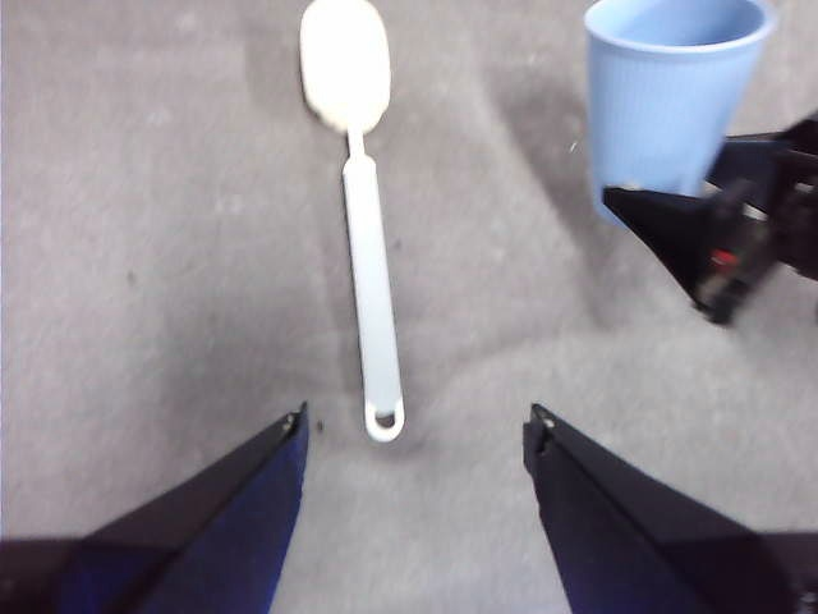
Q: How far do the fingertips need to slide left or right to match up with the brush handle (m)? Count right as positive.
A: -0.026
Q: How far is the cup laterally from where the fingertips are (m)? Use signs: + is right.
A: 0.112
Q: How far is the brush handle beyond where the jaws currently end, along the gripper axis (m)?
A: 0.187
